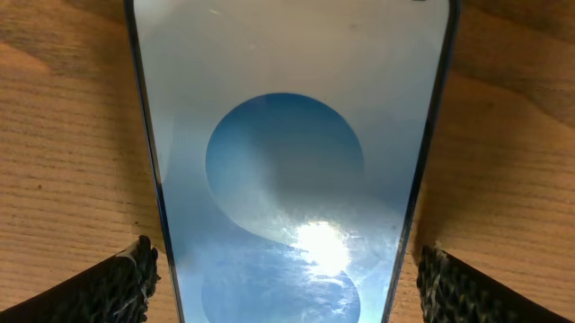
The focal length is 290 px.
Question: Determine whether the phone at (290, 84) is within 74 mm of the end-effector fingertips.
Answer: Yes.

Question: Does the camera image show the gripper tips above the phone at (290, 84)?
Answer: No.

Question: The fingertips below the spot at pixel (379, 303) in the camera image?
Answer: No.

